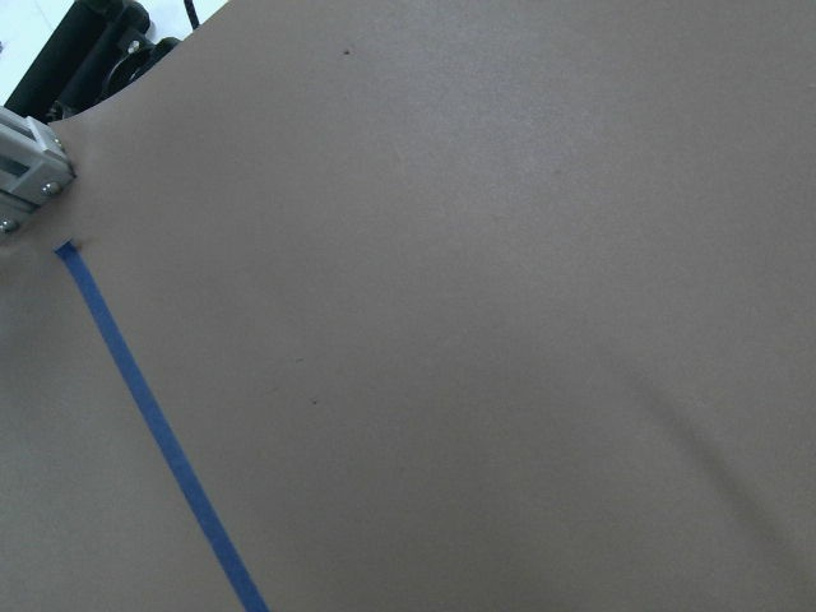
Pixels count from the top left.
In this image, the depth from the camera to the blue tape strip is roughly 11 inches.
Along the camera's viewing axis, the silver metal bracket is 12 inches out.
